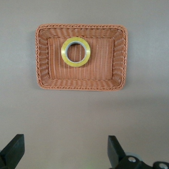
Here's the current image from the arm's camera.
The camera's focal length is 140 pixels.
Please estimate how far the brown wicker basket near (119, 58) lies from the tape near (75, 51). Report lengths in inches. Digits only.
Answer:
7.1
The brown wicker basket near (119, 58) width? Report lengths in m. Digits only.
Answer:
0.345
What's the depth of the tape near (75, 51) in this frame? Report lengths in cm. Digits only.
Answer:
59.4
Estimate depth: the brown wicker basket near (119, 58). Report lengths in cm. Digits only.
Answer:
55.4
